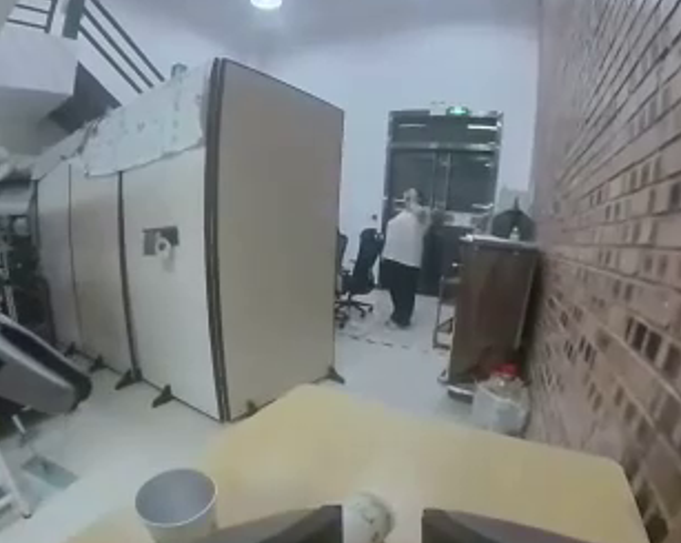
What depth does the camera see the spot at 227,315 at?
1.63 metres

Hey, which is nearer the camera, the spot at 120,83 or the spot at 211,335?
The spot at 211,335

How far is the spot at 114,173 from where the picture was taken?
1.96 metres

